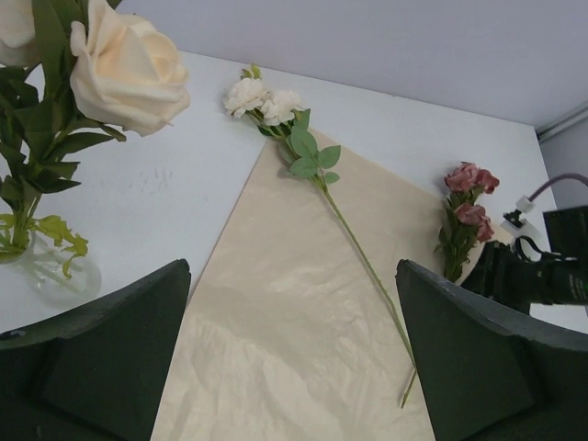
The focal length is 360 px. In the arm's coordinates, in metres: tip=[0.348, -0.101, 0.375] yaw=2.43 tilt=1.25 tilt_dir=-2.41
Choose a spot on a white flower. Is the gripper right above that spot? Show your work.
White flower: pixel (303, 145)
Going straight down, the gripper lands at: (200, 326)
Gap right in the picture ≈ 0.126 m
Gap up in the picture ≈ 0.266 m
Picture right, in the arm's axes = (cos(yaw), sin(yaw)) = (cos(2.43), sin(2.43)) = (-0.757, 0.653)
Picture up, in the arm's axes = (-sin(yaw), cos(yaw)) = (-0.653, -0.757)
Move = gap right * picture right + gap up * picture up = 0.126 * (-0.757, 0.653) + 0.266 * (-0.653, -0.757) = (-0.269, -0.119) m
New position = tip + move = (0.348, -0.101) + (-0.269, -0.119) = (0.079, -0.220) m
Distance to move = sqrt((-0.269)^2 + (-0.119)^2) = 0.294 m
Lined up (within 0.02 m)? 0.294 >= 0.02, so no
